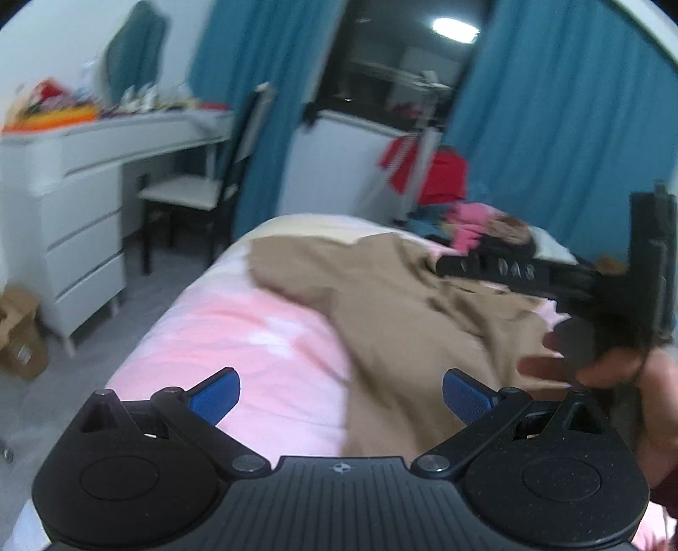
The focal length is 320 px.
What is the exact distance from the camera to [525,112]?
49.29 inches

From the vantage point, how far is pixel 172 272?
1.417 meters

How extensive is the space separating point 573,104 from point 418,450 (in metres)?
1.907

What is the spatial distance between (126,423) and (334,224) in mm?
543

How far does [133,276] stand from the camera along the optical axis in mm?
1290

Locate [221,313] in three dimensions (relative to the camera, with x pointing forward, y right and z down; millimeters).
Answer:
(345, -136, 23)

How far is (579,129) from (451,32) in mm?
913

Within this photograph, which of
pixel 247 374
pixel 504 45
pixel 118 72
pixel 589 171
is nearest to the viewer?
pixel 247 374

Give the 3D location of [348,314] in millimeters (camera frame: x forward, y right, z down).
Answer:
(379, 9, 25)

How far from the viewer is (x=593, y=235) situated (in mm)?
1491

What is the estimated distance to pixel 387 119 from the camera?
1564mm

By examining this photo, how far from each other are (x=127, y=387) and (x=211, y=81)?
187.3 cm

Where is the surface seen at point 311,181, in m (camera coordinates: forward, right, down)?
(1.739, -0.168, -0.643)

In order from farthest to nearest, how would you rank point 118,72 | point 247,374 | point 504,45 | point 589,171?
point 589,171, point 504,45, point 118,72, point 247,374

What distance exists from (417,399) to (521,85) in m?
1.702

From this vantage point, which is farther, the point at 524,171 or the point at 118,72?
the point at 524,171

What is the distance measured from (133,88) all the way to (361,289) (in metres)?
1.558

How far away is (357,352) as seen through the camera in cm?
33.3

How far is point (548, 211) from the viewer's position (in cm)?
151.9

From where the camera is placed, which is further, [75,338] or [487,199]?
[487,199]

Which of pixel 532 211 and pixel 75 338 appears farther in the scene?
pixel 532 211

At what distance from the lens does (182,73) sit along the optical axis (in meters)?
1.346

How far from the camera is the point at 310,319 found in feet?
1.223
